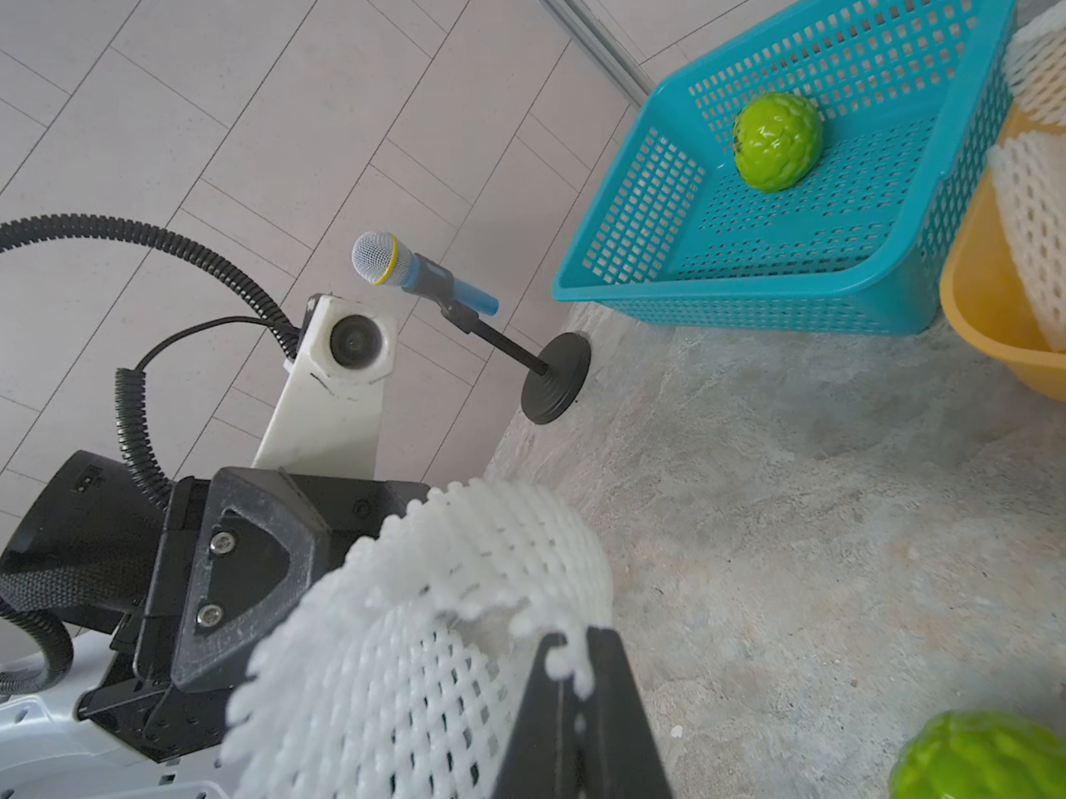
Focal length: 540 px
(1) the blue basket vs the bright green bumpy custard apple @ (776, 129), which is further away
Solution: the blue basket
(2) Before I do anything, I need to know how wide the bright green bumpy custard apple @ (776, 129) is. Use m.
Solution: 0.073 meters
